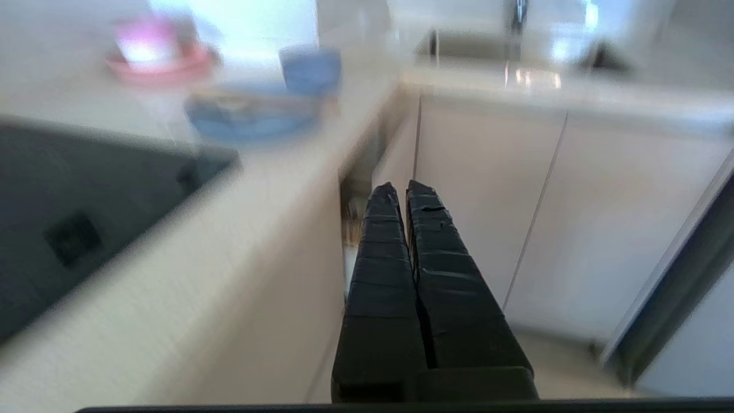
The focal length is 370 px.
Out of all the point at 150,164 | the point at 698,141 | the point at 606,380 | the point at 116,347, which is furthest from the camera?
the point at 606,380

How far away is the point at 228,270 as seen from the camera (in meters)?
0.313

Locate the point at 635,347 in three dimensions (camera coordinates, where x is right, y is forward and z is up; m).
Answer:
(0.764, 1.041, -0.383)

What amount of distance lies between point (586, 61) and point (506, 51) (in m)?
0.239

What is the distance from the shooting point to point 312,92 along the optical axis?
621mm

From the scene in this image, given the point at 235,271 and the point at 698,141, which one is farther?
the point at 698,141

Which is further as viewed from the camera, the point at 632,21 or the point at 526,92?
the point at 632,21

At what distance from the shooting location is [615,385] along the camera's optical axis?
1.069 m

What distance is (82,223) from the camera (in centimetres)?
35.9

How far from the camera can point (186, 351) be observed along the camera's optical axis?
260 millimetres

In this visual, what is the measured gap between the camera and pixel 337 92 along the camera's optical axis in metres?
0.627

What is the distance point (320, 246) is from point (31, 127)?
0.434m

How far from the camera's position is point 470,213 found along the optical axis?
97.3 centimetres

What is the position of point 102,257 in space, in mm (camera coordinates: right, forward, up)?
(-227, 323, -39)

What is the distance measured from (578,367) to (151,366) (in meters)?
1.220

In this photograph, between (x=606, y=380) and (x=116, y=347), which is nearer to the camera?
(x=116, y=347)

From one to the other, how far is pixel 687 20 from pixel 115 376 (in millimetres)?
1446

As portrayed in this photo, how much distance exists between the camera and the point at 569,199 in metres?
0.875

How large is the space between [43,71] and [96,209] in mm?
556

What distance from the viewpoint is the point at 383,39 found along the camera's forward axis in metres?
0.949

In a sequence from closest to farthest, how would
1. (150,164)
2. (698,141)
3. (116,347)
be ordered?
(116,347)
(150,164)
(698,141)

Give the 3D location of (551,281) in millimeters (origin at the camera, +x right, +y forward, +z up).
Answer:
(515, 1023, -193)

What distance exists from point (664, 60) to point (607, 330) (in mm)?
733
